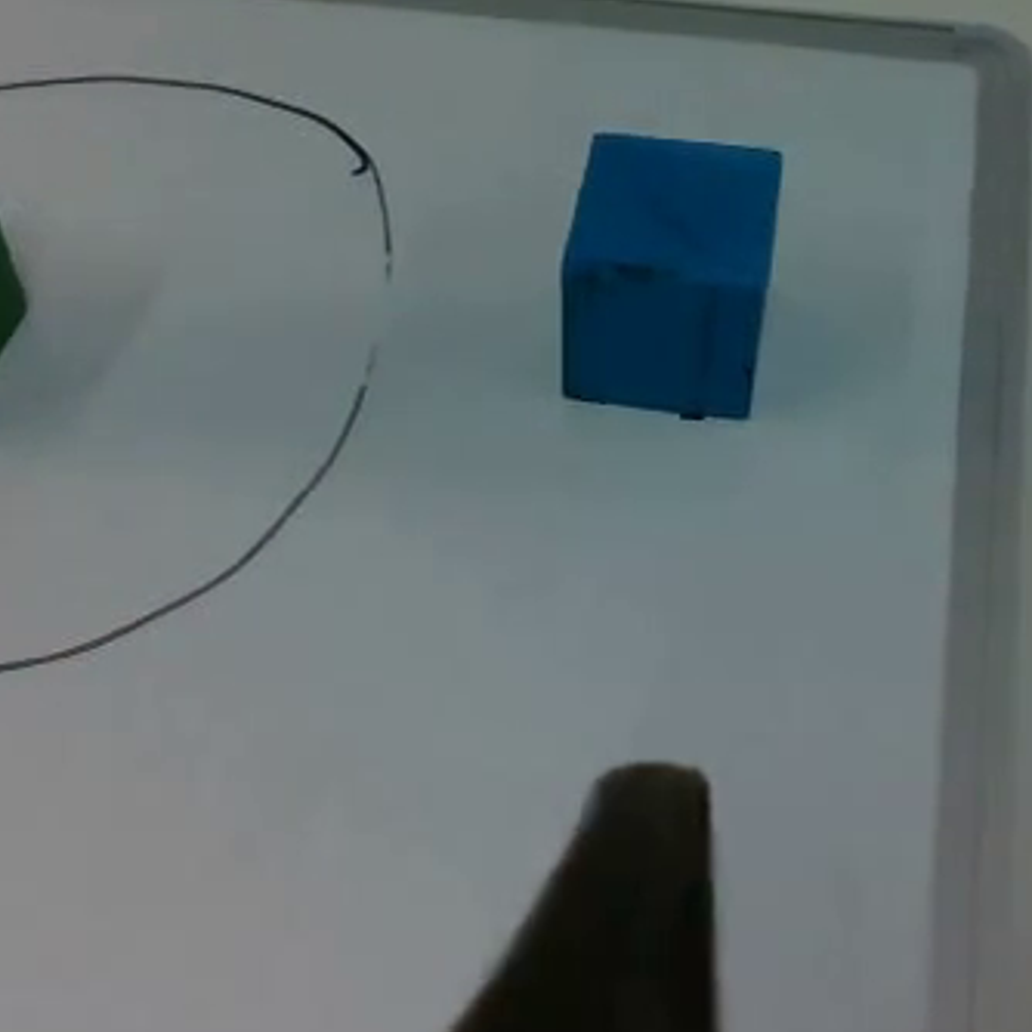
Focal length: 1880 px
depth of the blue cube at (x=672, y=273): 0.451 metres
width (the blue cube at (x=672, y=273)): 0.049 metres
